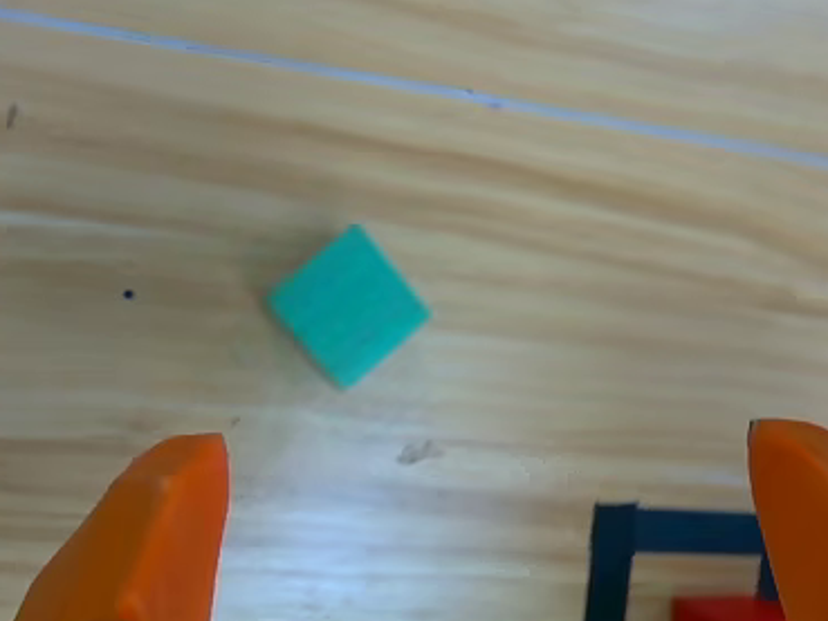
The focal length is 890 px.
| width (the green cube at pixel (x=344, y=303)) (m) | 0.041 |
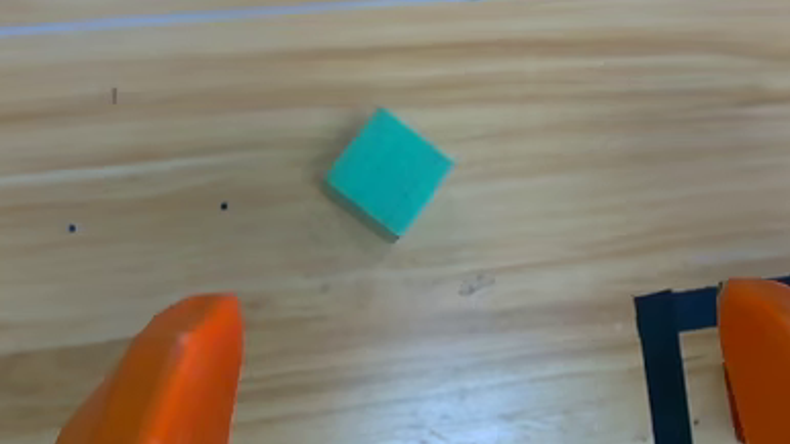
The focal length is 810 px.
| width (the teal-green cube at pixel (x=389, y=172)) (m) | 0.043 |
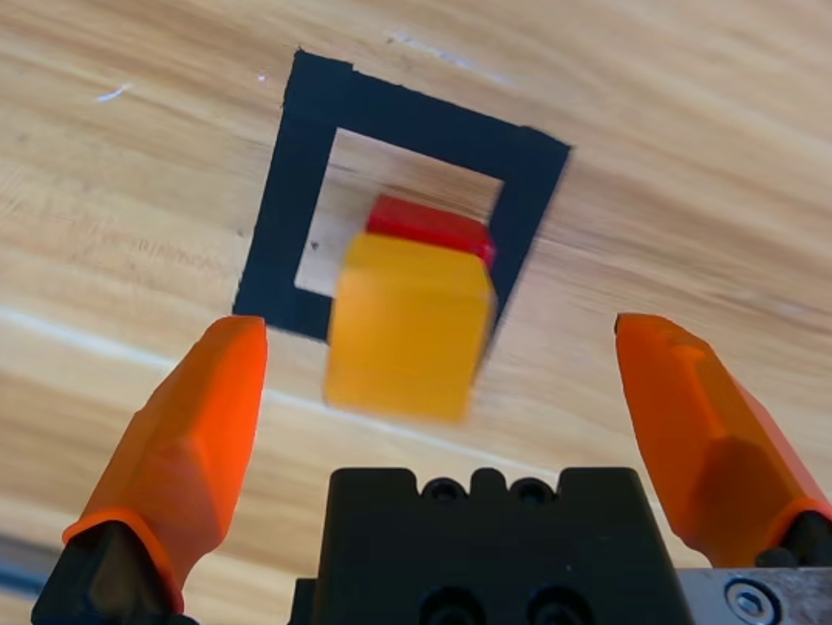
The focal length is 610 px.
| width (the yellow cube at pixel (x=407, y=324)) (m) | 0.039 |
